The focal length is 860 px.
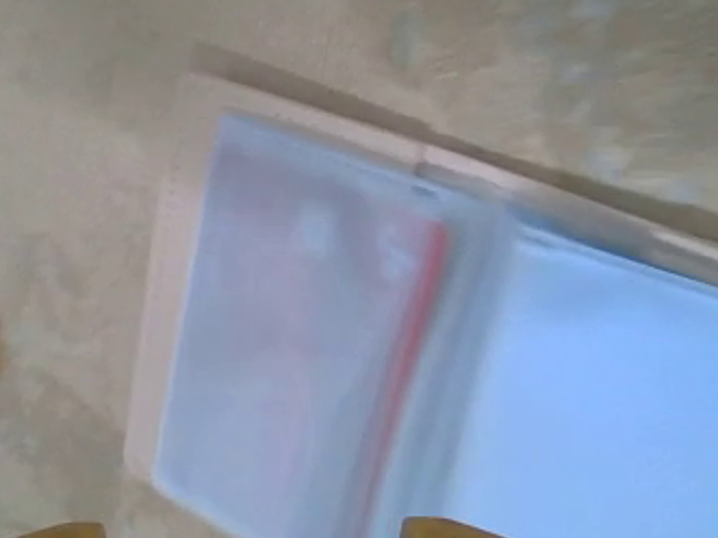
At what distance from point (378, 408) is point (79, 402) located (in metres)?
0.100

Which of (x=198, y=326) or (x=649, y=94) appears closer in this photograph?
(x=649, y=94)

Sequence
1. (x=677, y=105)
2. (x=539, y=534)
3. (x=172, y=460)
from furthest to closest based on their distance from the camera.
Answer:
1. (x=172, y=460)
2. (x=539, y=534)
3. (x=677, y=105)

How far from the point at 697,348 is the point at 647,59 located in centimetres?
4.6

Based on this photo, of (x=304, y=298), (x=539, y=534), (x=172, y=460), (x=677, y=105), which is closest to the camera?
(x=677, y=105)

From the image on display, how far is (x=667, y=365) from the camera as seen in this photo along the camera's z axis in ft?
0.475

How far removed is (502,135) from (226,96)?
6.4cm

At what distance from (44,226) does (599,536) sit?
0.159 meters

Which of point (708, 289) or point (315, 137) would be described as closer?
point (708, 289)

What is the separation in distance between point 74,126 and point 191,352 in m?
0.066

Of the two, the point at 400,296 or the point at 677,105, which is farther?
the point at 400,296

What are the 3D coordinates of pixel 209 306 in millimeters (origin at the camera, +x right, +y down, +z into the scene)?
(-36, 9, 201)

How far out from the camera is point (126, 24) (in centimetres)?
19.8

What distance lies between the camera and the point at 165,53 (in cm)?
19.3

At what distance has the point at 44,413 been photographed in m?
0.246

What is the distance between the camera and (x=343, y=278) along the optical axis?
178mm

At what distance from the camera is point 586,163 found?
14.9 cm

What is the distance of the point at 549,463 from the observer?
16.0 centimetres

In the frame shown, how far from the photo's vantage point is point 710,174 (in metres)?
0.140

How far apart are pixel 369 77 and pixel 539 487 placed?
0.083m

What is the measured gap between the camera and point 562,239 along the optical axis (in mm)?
153

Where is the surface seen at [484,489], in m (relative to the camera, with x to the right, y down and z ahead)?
(0.024, 0.042, 0.169)

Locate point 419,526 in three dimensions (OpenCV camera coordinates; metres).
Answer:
(0.006, 0.027, 0.090)
